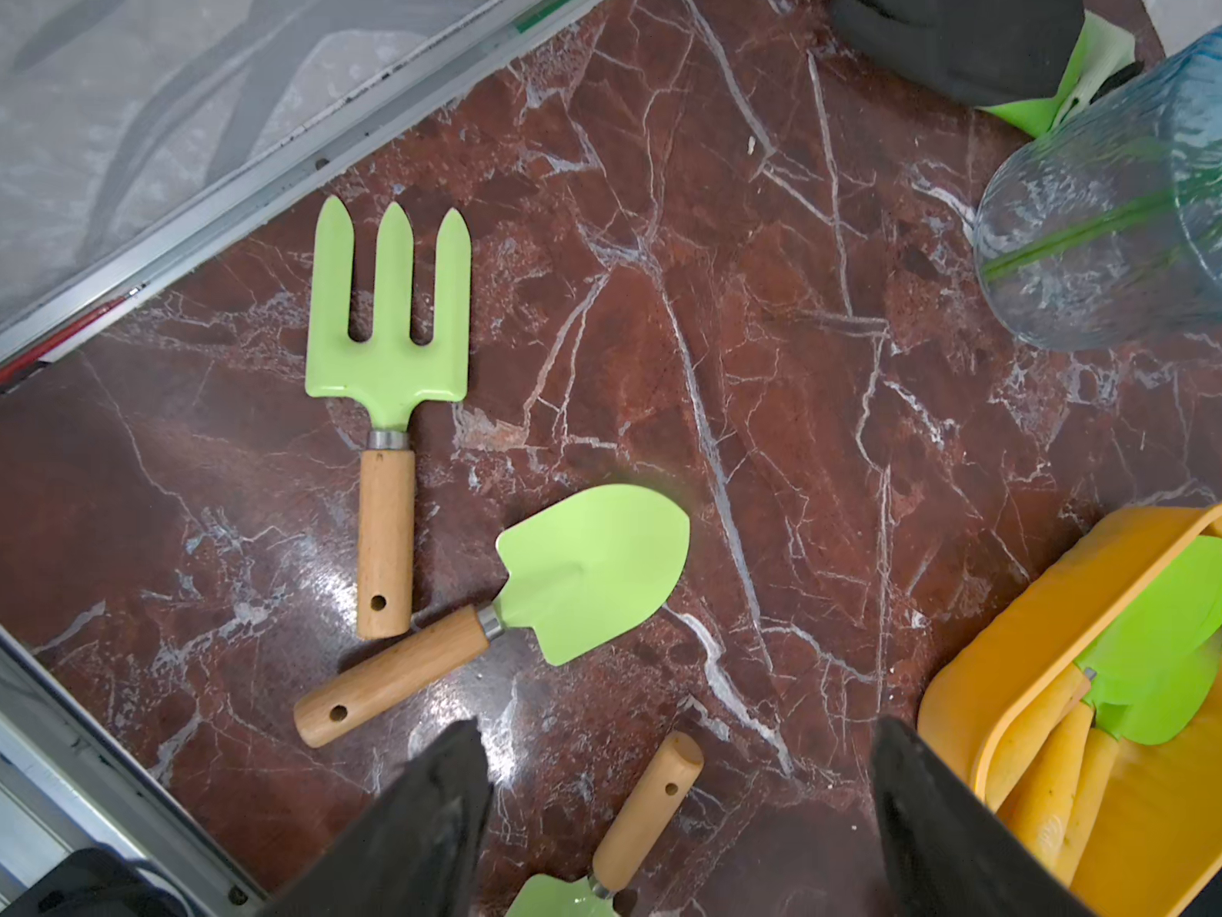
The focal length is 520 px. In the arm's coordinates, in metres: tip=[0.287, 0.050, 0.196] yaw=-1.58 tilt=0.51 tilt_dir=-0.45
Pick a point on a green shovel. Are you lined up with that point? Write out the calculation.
Green shovel: pixel (594, 556)
Spot straight below the gripper: (595, 550)
Error right in the picture: about -0.001 m
Error up in the picture: about -0.003 m
Picture right, in the arm's axes = (cos(yaw), sin(yaw)) = (cos(-1.58), sin(-1.58)) = (-0.009, -1.000)
Picture up, in the arm's axes = (-sin(yaw), cos(yaw)) = (1.000, -0.009)
Move = error right * picture right + error up * picture up = -0.001 * (-0.009, -1.000) + (-0.003) * (1.000, -0.009) = (-0.003, 0.001) m
Goal = tip + move = (0.287, 0.050) + (-0.003, 0.001) = (0.284, 0.051) m
Distance to move = sqrt((-0.003)^2 + 0.001^2) = 0.003 m
Lined up (within 0.02 m)? 0.003 < 0.02, so yes
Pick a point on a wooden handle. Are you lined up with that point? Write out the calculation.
Wooden handle: pixel (450, 642)
Spot straight below the gripper: (595, 550)
Error right in the picture: about -0.070 m
Error up in the picture: about -0.034 m
Picture right, in the arm's axes = (cos(yaw), sin(yaw)) = (cos(-1.58), sin(-1.58)) = (-0.009, -1.000)
Picture up, in the arm's axes = (-sin(yaw), cos(yaw)) = (1.000, -0.009)
Move = error right * picture right + error up * picture up = -0.070 * (-0.009, -1.000) + (-0.034) * (1.000, -0.009) = (-0.033, 0.070) m
Goal = tip + move = (0.287, 0.050) + (-0.033, 0.070) = (0.254, 0.120) m
Distance to move = sqrt((-0.033)^2 + 0.070^2) = 0.077 m
Lined up (within 0.02 m)? 0.077 >= 0.02, so no
